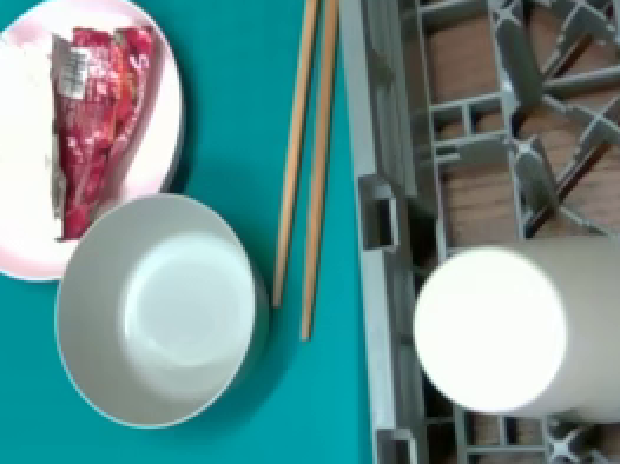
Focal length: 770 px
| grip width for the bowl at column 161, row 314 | 11.4 centimeters. |
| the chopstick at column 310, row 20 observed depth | 41.9 centimeters. |
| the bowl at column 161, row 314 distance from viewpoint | 43.7 centimeters. |
